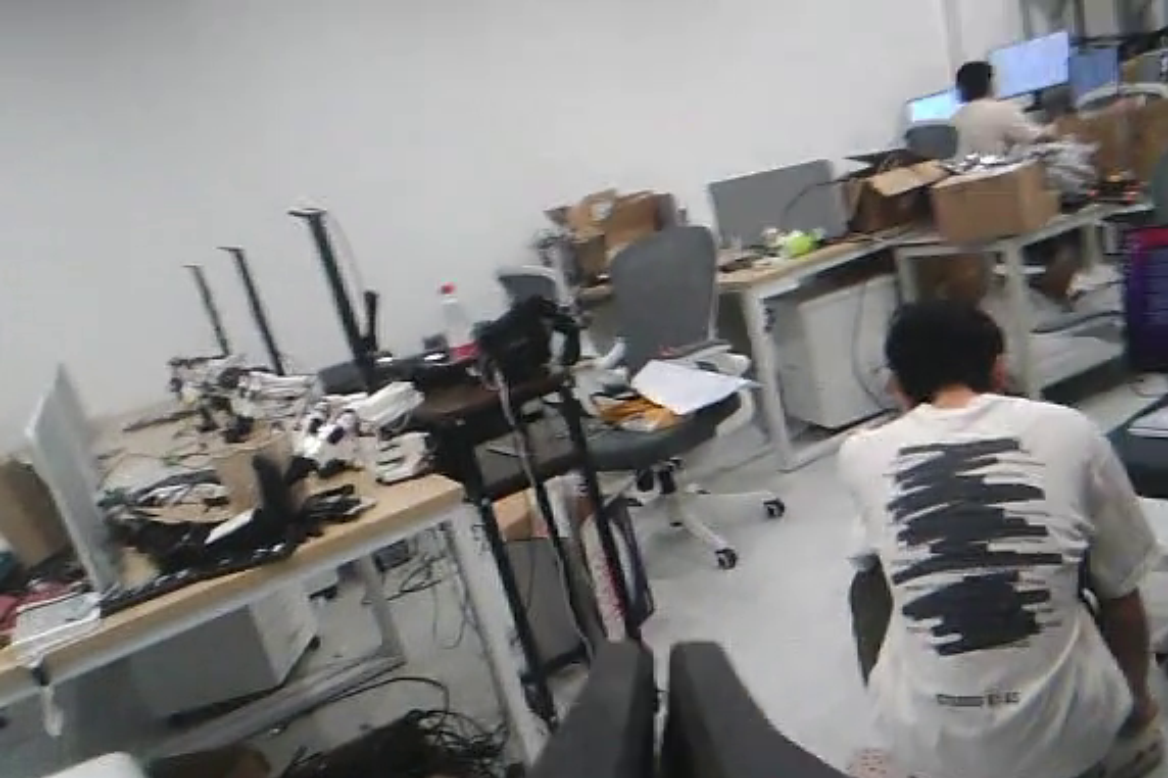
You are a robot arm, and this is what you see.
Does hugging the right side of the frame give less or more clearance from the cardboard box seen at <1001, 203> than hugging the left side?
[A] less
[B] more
A
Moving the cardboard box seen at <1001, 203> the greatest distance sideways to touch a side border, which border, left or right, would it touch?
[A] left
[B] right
A
